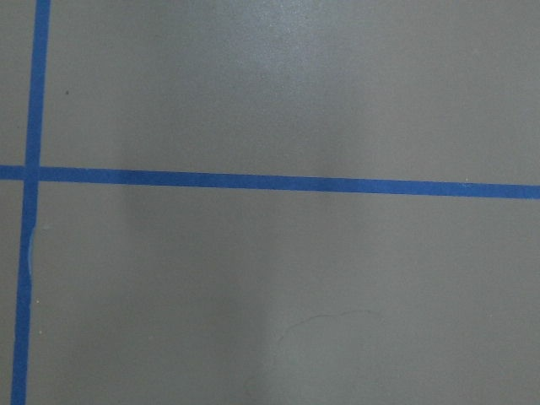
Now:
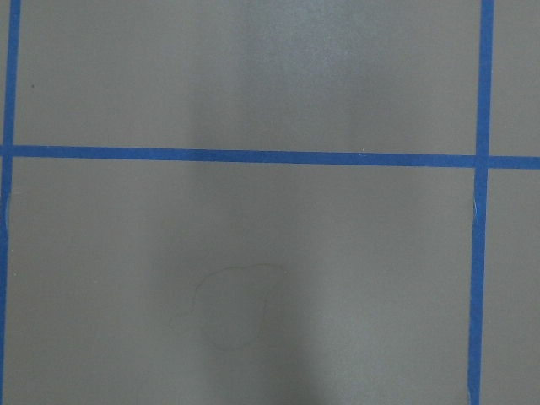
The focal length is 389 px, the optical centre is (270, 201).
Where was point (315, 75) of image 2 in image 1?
[413, 94]
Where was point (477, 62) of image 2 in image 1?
out of view
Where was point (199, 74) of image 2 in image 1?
[280, 87]
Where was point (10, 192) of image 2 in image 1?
[35, 227]
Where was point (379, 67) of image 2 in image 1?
[481, 88]
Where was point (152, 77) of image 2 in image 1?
[222, 88]
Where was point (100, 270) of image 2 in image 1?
[156, 323]
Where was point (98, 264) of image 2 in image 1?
[153, 316]
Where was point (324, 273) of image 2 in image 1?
[425, 319]
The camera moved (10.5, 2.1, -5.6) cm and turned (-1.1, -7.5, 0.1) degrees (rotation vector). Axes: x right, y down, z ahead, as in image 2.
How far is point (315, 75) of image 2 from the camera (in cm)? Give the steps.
In image 1: (413, 94)
Lens distortion: small
With the camera's turn undone = (413, 94) rotated by (1.1, 7.5, -0.1) degrees = (475, 79)
Shift in x = 475 - 315 = 160 px
Pixels from centre = 475 - 270 = 205 px
Depth = (focal length * move right - pixels from centre * move ahead) / shift = (389 * 10.5 - 205 * (-5.6)) / 160 = (4084.5 - (-1148)) / 160 = 5232.5 / 160 = 32.7 cm
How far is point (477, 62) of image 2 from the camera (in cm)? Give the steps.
In image 1: out of view, so can't triangulate
Estimated depth: about 31.6 cm
